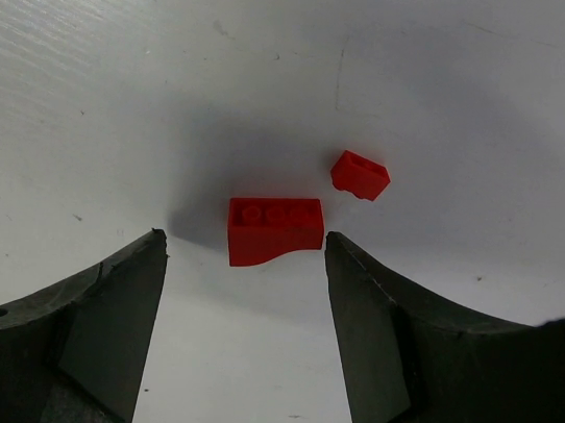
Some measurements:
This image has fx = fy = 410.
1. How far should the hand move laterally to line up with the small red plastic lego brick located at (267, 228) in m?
0.008 meters to the right, roughly.
